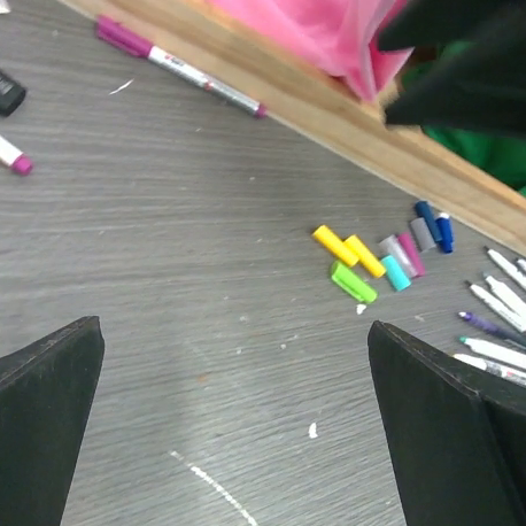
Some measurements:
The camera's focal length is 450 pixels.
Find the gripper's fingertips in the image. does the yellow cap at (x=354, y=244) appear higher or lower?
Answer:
The yellow cap at (x=354, y=244) is higher in the image.
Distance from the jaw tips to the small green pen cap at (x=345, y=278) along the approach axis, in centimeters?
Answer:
13.5 cm forward.
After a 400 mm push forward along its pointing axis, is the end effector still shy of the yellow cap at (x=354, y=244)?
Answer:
no
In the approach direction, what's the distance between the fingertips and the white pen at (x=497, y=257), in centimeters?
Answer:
Approximately 22.8 cm.
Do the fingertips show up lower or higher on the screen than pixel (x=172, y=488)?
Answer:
In the image, the fingertips appear higher than pixel (x=172, y=488).
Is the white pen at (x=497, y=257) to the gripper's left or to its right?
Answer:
Should be right.
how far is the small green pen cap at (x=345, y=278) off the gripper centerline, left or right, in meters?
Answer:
Looks like 0.081 m right.
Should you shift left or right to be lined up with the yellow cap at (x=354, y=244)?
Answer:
right
